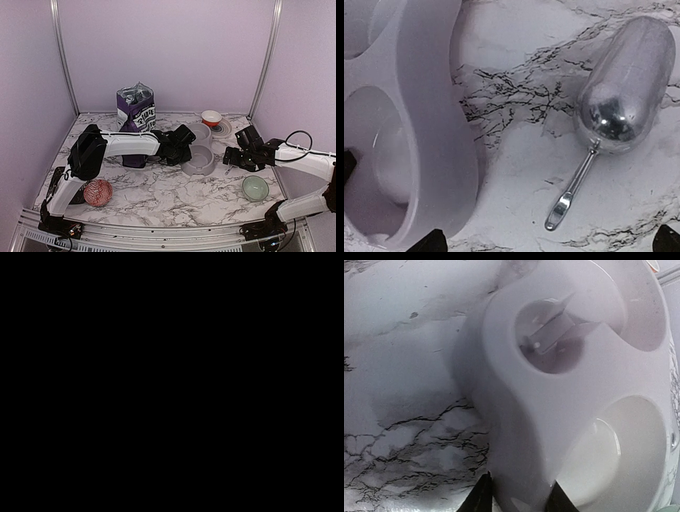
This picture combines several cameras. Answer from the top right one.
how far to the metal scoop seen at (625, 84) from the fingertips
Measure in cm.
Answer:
approx 10.2 cm
